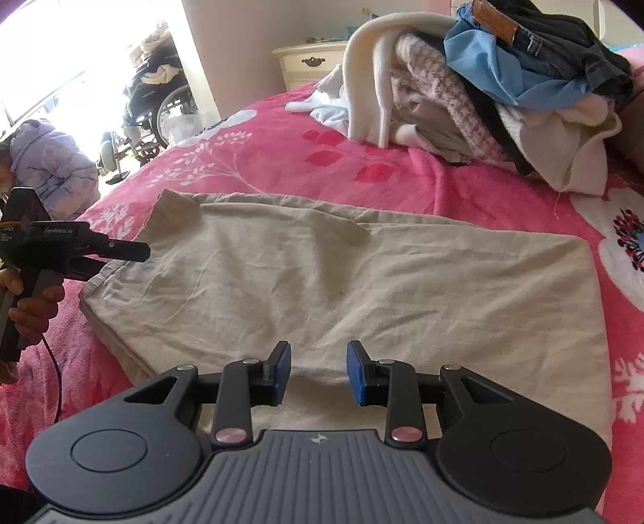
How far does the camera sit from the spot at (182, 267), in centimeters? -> 24.7 cm
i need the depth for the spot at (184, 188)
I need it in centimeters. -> 39.6 cm
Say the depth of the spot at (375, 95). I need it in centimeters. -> 35.5 cm
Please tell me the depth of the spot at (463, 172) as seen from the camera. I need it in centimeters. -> 30.4 cm
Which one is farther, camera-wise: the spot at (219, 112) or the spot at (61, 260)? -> the spot at (219, 112)
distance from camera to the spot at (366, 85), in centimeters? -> 35.2 cm
